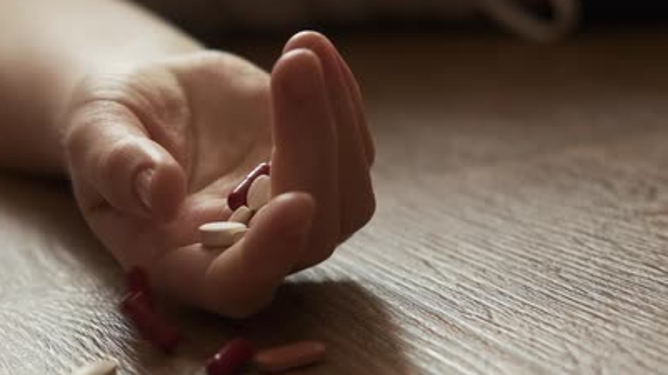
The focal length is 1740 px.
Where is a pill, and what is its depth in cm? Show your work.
Location: (289, 355)
Opposite edges: (252, 362), (325, 349)
Size in the image = sqrt((325 - 252)**2 + (362 - 349)**2) = 74 px
Physical size ~ 1.9 cm
Depth = focal length * physical size / size in the image = 1740 * 1.9 / 74 = 44.7 cm
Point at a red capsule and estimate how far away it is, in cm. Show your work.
Location: (150, 322)
Opposite edges: (125, 295), (174, 347)
Size in the image = sqrt((174 - 125)**2 + (347 - 295)**2) = 71 px
Physical size ~ 1.9 cm
Depth = focal length * physical size / size in the image = 1740 * 1.9 / 71 = 46.6 cm
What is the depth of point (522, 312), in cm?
45.5
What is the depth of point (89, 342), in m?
0.464
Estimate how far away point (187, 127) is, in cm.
50.1
